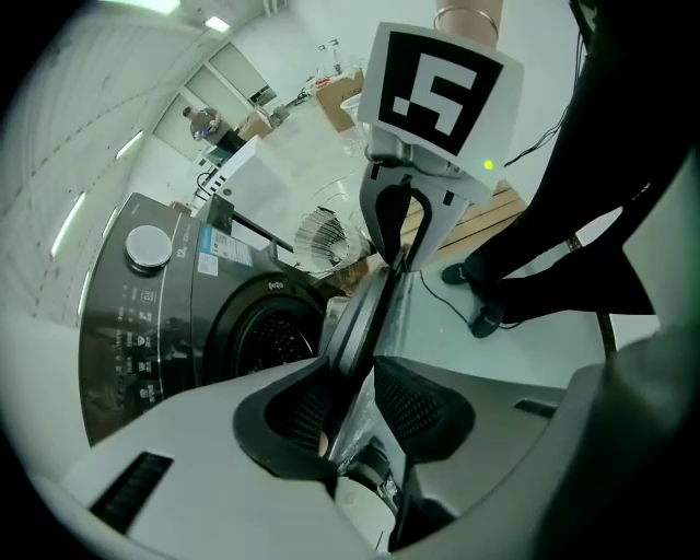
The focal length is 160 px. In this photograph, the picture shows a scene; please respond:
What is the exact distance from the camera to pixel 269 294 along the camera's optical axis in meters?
0.34

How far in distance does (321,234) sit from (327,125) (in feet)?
8.22

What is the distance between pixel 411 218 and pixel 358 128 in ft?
6.29

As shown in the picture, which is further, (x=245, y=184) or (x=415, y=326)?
(x=245, y=184)

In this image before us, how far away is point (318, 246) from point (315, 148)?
194.6 centimetres

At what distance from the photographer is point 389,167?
0.401 feet

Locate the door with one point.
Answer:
[365, 318]

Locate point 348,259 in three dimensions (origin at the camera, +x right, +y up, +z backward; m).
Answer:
(-0.006, 0.091, -0.831)

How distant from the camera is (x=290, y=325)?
1.559 feet

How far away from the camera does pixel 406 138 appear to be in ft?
0.25

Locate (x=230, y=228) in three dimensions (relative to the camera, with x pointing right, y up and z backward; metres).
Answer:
(-0.625, 0.260, -0.738)

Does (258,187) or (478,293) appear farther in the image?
(258,187)

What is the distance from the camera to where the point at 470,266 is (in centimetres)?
59.4

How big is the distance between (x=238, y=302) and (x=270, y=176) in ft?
6.80

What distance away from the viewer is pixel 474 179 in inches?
3.57

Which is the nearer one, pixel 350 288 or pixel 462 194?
pixel 462 194

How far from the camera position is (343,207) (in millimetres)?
1470

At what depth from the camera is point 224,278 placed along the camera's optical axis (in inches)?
9.68
